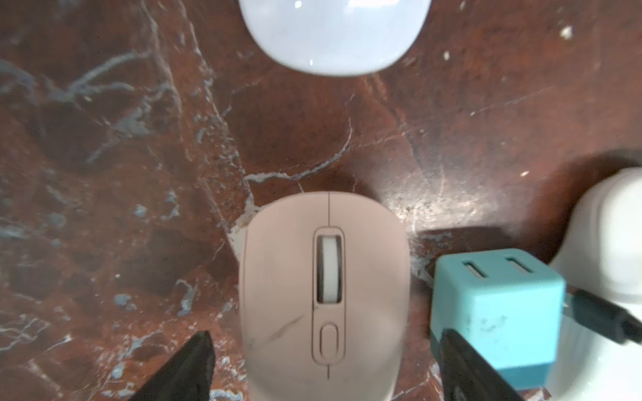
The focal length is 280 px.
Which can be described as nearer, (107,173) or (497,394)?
(497,394)

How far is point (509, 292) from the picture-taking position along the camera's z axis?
10.1 cm

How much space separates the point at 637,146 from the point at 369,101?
0.372ft

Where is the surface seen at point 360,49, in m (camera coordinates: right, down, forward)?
(0.012, -0.042, 0.082)

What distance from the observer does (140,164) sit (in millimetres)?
103

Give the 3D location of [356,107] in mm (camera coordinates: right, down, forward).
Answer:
(13, -32, 101)

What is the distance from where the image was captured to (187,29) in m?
0.090

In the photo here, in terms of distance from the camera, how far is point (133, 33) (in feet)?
0.292

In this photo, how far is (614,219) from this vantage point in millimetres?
101

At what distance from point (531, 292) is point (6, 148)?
0.617ft

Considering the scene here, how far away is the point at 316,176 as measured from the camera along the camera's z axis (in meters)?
0.108

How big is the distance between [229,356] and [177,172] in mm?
81

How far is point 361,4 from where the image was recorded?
7.5 cm

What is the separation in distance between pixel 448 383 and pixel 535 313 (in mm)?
42

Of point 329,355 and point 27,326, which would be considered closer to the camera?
point 329,355

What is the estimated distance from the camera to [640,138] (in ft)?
0.367

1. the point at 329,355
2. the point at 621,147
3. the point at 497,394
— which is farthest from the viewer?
the point at 621,147
